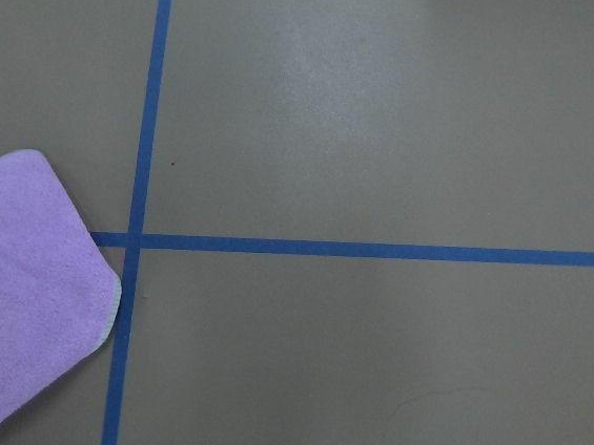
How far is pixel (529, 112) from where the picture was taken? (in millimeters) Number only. 365
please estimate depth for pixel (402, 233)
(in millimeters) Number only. 342
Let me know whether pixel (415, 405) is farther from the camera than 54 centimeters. No
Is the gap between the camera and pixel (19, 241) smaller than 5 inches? No
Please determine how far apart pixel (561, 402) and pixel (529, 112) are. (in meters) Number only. 0.206
